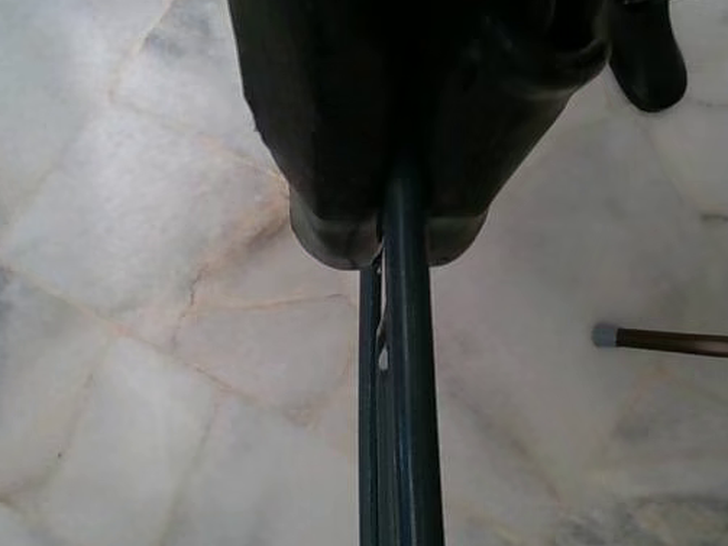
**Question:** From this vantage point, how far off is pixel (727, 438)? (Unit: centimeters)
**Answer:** Maybe 61.9 centimeters.

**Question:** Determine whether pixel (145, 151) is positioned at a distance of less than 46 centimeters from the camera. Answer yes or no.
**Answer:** No

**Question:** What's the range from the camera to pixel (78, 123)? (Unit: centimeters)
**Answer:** Close to 65.1 centimeters.

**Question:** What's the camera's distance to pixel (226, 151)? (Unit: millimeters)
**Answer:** I'd estimate 644 millimeters.

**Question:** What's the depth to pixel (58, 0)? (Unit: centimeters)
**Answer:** I'd estimate 65.2 centimeters.

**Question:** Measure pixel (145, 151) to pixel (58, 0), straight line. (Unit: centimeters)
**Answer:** Around 19.1 centimeters.

